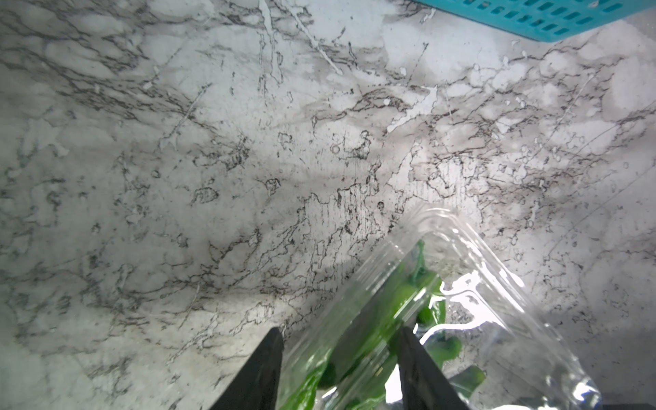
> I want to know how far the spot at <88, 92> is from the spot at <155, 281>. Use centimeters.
Approximately 10.0 centimeters.
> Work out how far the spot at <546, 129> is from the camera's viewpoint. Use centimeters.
17.8 centimeters from the camera.
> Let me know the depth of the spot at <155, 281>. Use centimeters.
Close to 12.9 centimeters.
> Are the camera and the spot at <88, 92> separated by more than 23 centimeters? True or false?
false
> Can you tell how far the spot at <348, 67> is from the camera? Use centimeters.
Around 14.6 centimeters.
